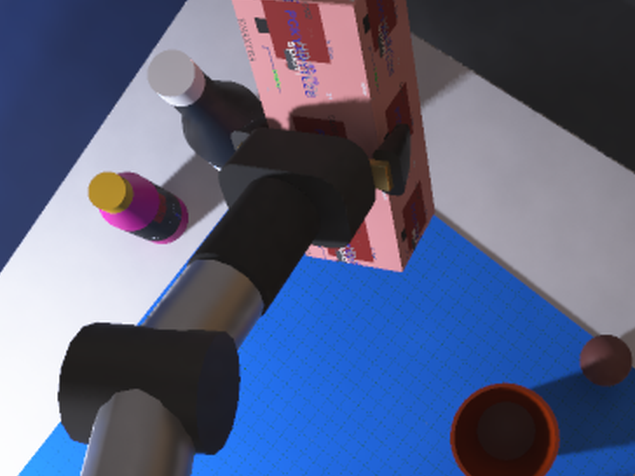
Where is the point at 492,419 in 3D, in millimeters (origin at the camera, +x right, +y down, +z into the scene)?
(146, 152, 696)

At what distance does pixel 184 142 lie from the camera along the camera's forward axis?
0.81m

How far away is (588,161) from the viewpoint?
2.372 ft

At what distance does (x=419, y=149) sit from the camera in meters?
0.60

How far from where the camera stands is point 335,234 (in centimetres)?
52.1

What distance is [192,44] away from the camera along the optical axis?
824 millimetres

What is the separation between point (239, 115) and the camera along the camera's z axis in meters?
0.62

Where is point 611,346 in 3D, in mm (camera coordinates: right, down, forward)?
(233, 85, 650)

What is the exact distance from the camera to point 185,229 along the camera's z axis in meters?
0.79

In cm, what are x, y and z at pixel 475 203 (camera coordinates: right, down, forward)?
(13.7, -3.1, 73.9)

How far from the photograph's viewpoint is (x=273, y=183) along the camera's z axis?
504 millimetres

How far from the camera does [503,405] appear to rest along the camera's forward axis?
696mm
